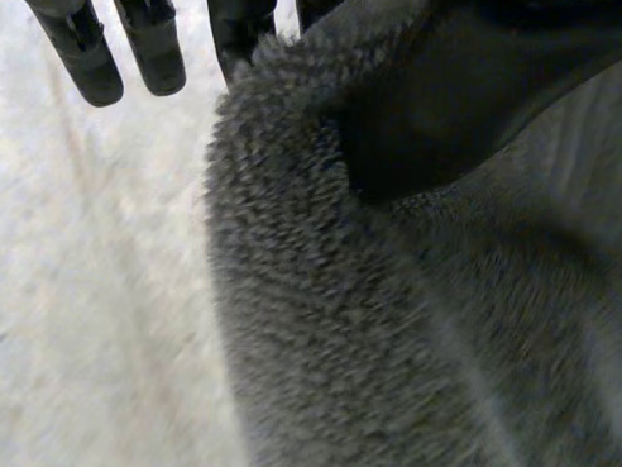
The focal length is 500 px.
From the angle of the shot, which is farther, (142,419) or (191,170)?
(191,170)

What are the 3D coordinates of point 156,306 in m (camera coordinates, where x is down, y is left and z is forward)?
(0.098, 0.206, 0.660)

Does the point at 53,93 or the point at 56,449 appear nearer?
the point at 56,449

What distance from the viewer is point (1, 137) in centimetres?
63.1

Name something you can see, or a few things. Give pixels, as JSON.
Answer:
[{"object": "fluffy towel", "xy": [410, 356]}]

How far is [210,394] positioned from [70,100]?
0.451 meters

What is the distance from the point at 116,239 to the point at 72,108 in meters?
0.201

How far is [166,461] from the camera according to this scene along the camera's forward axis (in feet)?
1.988

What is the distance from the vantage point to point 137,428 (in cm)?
60.2

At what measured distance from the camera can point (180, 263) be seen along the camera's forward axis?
696 mm

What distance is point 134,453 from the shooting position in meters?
0.592

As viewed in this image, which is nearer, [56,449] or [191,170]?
[56,449]

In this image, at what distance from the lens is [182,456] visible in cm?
61.7

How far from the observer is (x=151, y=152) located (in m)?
0.728

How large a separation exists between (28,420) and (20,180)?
292mm

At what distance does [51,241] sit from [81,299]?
0.083m

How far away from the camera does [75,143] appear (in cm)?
67.7

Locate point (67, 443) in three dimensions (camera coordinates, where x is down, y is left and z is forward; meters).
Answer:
(0.239, 0.277, 0.560)
